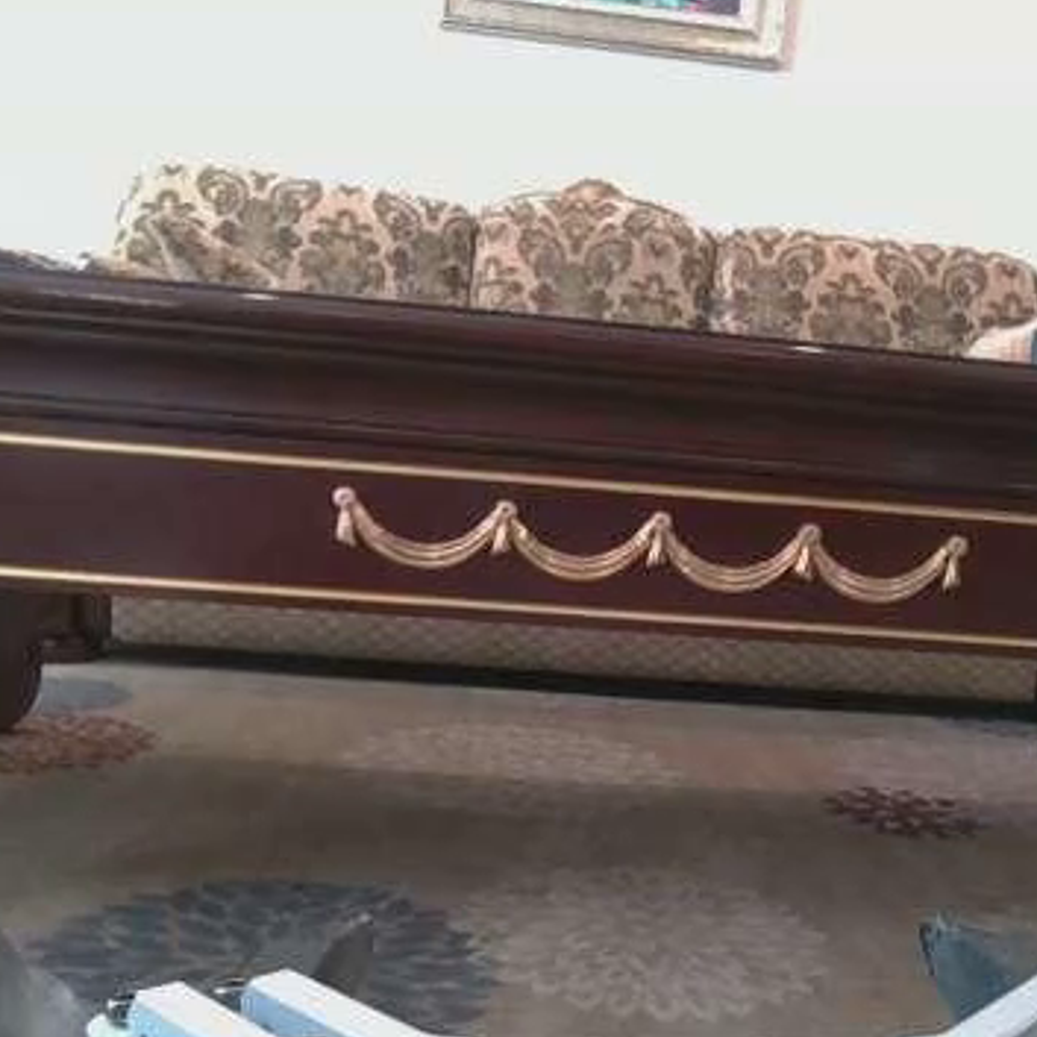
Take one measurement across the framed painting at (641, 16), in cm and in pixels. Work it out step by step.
True span ~ 79.1 cm
Edges: (447, 16), (788, 16)
Apparent span = 788 - 447 = 341 px
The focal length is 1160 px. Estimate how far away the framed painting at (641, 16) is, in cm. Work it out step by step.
Depth = focal length * true span / apparent span = 1160 * 79.1 / 341 = 269.1 cm
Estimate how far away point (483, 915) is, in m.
1.05
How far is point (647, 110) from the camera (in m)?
2.70
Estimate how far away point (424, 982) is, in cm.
91.8
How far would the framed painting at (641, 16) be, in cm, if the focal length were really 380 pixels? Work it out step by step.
Depth = focal length * true span / apparent span = 380 * 79.1 / 341 = 88.1 cm
